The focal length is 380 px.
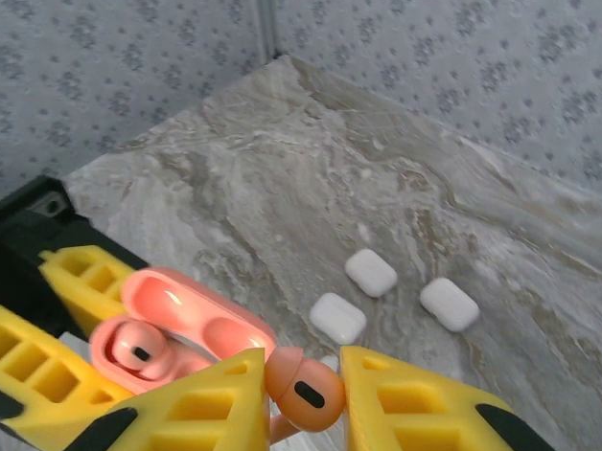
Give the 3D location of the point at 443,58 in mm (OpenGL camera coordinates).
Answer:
(219, 256, -569)

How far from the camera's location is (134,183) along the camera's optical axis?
0.593 metres

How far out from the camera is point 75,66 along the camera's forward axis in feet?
1.968

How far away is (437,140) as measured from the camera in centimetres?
60.0

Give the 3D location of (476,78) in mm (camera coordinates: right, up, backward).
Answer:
(260, 217, -548)

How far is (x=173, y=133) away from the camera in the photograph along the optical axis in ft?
2.178

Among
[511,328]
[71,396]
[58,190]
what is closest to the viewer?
[71,396]

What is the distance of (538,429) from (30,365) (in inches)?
16.03

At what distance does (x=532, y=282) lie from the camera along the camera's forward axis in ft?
1.428

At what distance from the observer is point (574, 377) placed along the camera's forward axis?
36.9 cm

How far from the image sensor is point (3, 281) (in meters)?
0.155

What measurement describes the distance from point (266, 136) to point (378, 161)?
0.194m

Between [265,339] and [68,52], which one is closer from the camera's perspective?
[265,339]

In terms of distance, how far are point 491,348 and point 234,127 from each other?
51.4cm

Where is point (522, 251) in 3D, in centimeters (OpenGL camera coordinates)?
(27.6, -3.2, -46.1)

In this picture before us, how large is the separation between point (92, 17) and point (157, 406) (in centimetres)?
69.4

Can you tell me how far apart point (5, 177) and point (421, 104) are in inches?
28.09

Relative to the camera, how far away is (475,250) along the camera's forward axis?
468 mm

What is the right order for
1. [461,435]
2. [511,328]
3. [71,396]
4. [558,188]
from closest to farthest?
[461,435], [71,396], [511,328], [558,188]

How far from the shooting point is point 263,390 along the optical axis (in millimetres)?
76

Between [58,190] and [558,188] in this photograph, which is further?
[558,188]

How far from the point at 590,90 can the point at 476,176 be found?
0.164 m

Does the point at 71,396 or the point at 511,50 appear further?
the point at 511,50
